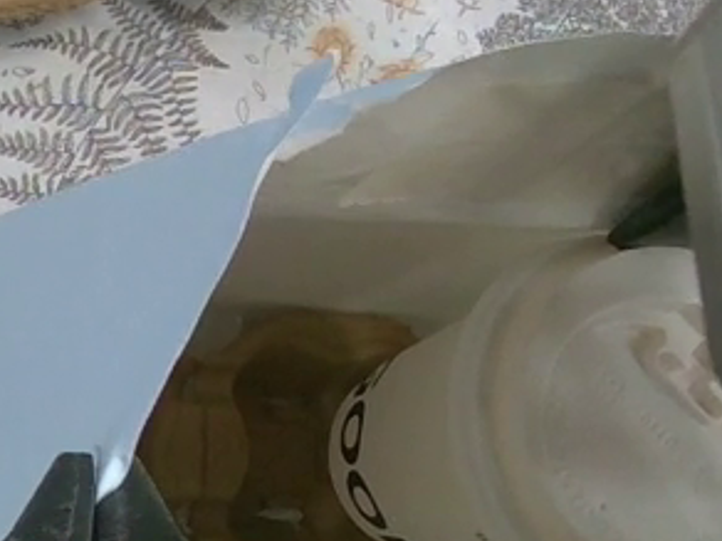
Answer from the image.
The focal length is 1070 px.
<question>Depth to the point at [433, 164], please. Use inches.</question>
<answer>~8.7 in</answer>
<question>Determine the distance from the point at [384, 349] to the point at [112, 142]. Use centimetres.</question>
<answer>~18.4 cm</answer>
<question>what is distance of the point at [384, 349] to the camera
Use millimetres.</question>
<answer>~333 mm</answer>
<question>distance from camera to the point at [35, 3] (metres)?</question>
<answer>~0.405 m</answer>
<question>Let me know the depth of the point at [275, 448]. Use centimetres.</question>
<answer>~35.5 cm</answer>
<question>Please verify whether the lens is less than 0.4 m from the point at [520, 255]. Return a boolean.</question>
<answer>true</answer>
